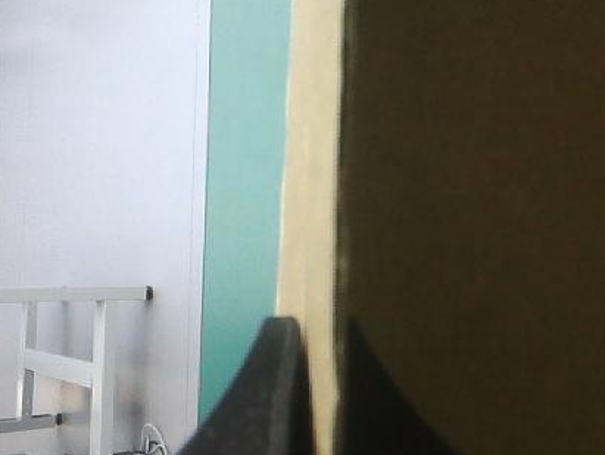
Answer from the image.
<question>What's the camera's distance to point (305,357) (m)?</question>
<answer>From the look of it, point (305,357) is 0.11 m from the camera.</answer>
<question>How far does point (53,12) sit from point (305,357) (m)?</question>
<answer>Going straight from point (305,357) to point (53,12) covers 4.08 m.</answer>
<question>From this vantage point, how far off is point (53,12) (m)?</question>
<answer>The depth at point (53,12) is 3.79 m.</answer>
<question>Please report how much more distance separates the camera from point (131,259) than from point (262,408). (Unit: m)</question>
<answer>Along the depth axis, point (131,259) lies beyond point (262,408) by 2.78 m.</answer>
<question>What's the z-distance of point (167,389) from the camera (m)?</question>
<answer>From the lens, point (167,389) is about 2.56 m away.</answer>
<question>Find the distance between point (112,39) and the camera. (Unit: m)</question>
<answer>Measured from the camera, point (112,39) is 3.13 m away.</answer>
